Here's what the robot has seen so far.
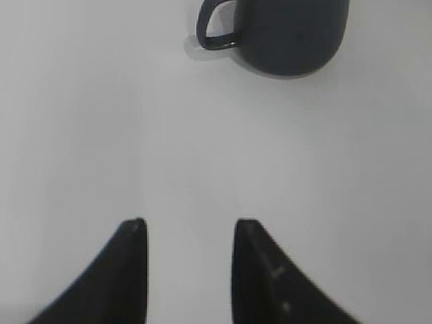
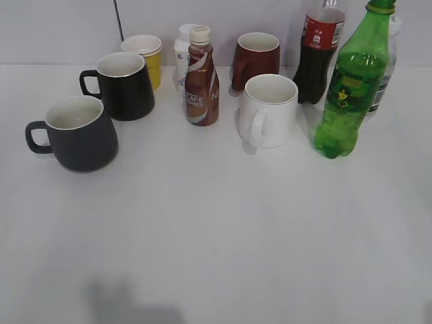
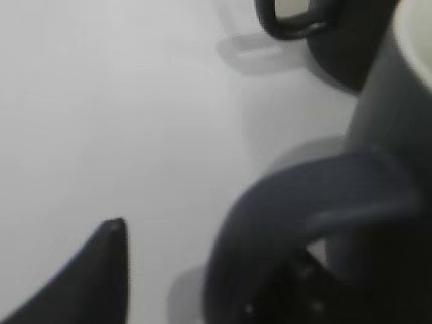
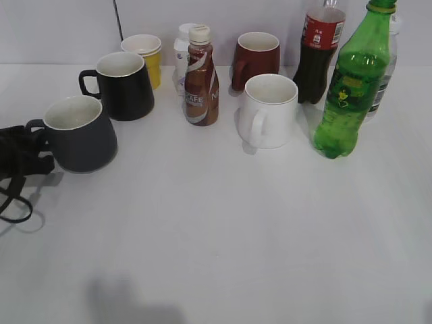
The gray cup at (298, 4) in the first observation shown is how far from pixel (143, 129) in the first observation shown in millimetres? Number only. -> 145
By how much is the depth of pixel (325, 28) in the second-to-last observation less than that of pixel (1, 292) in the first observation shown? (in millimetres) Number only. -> 79
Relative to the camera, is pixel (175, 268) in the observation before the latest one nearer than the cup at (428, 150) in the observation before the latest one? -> no
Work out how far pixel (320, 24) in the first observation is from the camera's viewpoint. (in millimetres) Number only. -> 370
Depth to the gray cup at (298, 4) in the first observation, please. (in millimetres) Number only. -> 357
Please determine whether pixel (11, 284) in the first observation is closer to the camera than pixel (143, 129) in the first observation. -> yes
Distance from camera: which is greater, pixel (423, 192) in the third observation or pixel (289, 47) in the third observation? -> pixel (289, 47) in the third observation
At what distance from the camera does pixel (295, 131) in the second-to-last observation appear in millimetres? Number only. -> 200
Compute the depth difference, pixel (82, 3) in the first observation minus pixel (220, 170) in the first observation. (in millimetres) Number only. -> 117
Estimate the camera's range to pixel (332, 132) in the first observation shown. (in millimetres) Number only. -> 372
